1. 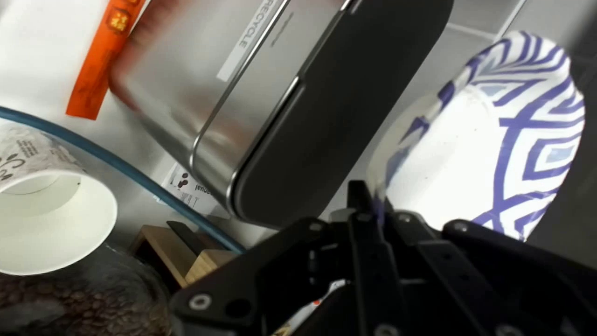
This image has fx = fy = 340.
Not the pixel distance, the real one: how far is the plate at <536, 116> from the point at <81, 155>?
roughly 38.8 cm
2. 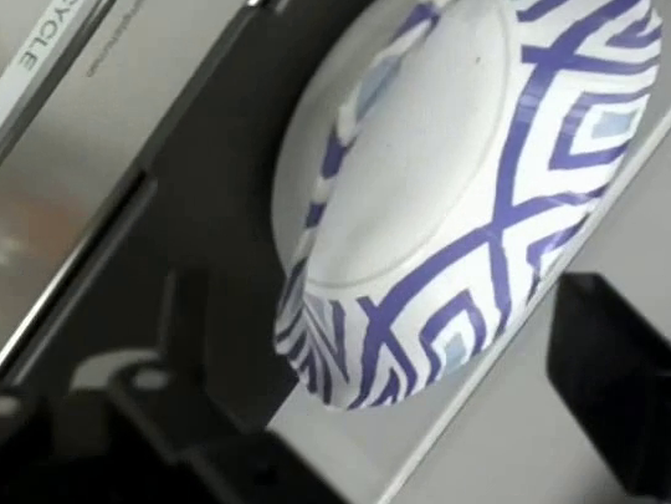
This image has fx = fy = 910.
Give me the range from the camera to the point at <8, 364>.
The camera is 22.2 cm from the point at <8, 364>.
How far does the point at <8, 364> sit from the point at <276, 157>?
That's roughly 8.8 cm.
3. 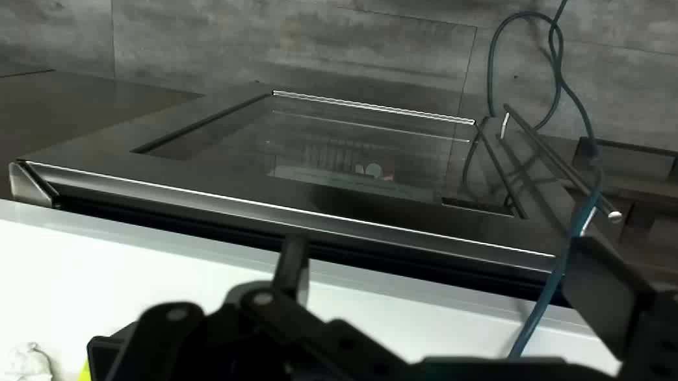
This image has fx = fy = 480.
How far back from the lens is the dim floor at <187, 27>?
Close to 124.7 cm.
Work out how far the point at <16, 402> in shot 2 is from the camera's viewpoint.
Estimated at 11.2 cm.
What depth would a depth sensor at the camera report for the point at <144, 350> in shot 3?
About 9.5 cm from the camera.
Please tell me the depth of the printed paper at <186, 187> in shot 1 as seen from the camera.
I'd say 45.2 cm.
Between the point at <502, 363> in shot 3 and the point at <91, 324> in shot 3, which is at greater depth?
That's the point at <91, 324> in shot 3.
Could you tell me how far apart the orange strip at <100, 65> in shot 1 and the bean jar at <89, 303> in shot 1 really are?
They're about 21.5 cm apart.
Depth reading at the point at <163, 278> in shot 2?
Maybe 23.6 cm.
